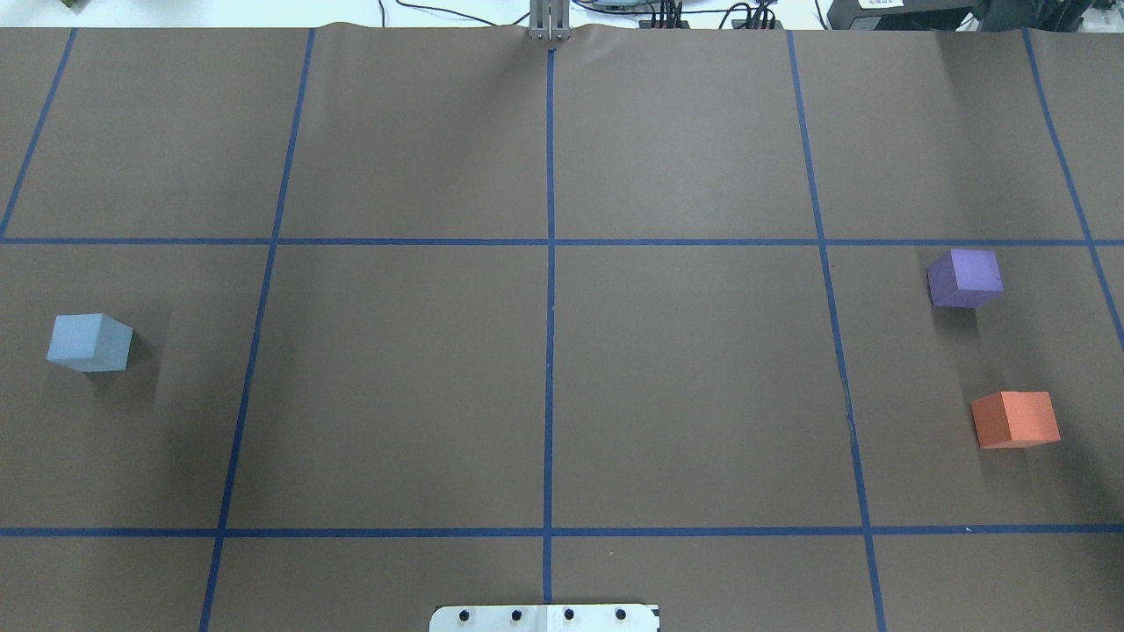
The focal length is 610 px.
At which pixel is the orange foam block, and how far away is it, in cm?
(1003, 420), 75.8 cm
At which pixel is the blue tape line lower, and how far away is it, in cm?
(3, 531), 74.3 cm
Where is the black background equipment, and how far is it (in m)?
(990, 16), 1.147 m
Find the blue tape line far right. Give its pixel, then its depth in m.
(1098, 270), 0.896 m
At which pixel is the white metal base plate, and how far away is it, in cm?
(550, 618), 70.5 cm
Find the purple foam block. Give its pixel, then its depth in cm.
(961, 277), 82.2 cm
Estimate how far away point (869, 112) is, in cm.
98.5
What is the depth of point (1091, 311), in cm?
87.3
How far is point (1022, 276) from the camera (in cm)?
89.1
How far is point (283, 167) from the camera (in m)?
0.938
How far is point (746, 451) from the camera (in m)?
0.796
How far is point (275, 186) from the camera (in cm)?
93.0
